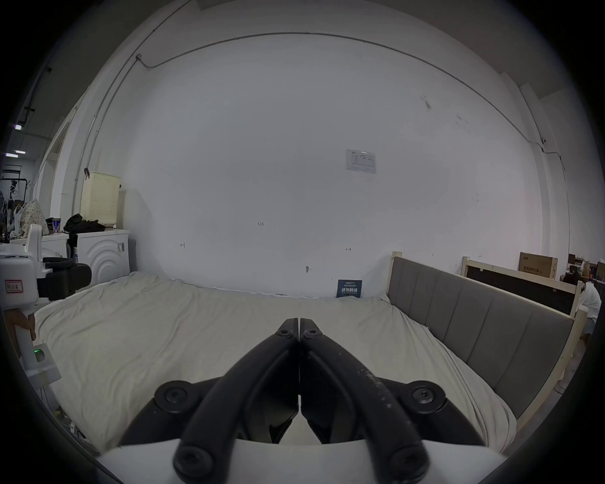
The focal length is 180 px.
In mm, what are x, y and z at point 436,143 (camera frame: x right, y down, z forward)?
(1195, -883, 1146)

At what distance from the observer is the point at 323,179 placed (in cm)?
117.6

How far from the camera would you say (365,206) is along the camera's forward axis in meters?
1.190

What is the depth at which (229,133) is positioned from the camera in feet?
3.727

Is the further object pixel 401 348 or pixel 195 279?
pixel 195 279

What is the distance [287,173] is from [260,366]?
4.037 feet

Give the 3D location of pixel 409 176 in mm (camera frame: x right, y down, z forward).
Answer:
(832, -512, 1172)

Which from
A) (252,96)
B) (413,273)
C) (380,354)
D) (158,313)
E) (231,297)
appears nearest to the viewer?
(380,354)

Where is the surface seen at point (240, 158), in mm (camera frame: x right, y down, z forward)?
(-452, -610, 1155)

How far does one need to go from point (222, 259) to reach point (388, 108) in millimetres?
1817

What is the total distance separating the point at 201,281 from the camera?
1.215 m

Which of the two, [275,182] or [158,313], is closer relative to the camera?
[158,313]

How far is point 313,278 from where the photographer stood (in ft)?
3.998

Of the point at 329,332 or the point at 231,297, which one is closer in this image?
the point at 329,332

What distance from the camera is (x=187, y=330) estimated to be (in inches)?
22.38

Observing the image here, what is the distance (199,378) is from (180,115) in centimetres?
191.2

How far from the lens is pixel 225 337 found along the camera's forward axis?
0.593 metres

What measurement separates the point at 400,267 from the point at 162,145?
2.157 meters

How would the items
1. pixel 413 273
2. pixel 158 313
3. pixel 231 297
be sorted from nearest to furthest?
1. pixel 158 313
2. pixel 413 273
3. pixel 231 297

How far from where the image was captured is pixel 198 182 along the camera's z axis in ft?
3.821

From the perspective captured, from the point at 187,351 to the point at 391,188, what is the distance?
4.877 feet

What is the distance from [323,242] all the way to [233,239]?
0.623m

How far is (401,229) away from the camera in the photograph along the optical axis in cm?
119.9
